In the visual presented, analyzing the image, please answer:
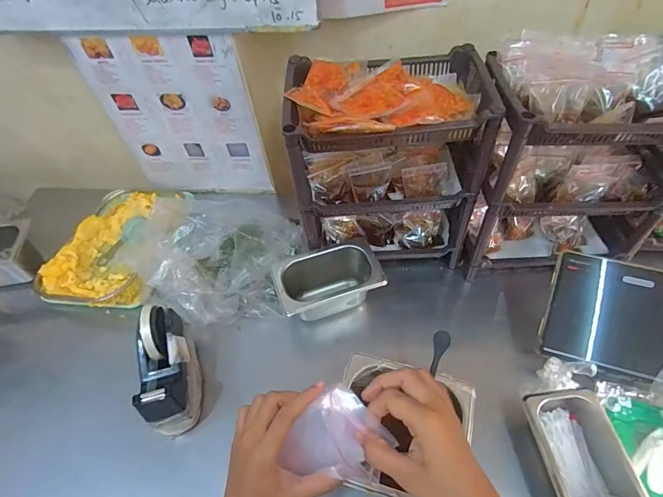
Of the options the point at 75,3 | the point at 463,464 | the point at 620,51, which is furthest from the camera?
the point at 75,3

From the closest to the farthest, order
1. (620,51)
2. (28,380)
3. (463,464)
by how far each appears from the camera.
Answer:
(463,464)
(620,51)
(28,380)

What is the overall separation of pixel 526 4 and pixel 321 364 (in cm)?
72.7

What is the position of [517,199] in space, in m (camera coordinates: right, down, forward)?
(0.298, -0.078, 0.590)

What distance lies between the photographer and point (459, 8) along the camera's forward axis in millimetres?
632

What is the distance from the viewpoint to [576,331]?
56.3cm

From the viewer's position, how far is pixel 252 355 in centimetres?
70.9

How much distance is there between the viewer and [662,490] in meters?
0.466

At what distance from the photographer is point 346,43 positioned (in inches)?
27.44

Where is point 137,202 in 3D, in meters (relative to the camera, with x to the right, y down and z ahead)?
(-0.434, -0.102, 0.873)

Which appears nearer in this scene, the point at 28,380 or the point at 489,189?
the point at 489,189

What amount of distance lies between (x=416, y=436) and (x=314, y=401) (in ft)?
0.319

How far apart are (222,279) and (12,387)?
38.0 centimetres

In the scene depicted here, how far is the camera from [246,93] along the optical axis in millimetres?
721

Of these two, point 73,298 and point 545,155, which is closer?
point 545,155

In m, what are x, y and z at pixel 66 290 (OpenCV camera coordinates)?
(-0.503, 0.081, 0.750)

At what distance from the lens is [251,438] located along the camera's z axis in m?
0.358

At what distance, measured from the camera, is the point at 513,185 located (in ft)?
1.925

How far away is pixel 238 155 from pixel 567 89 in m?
0.625

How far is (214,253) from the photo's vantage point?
784mm

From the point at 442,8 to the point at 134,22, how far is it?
1.668ft

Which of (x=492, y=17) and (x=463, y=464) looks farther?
(x=492, y=17)

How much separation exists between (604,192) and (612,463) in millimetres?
389
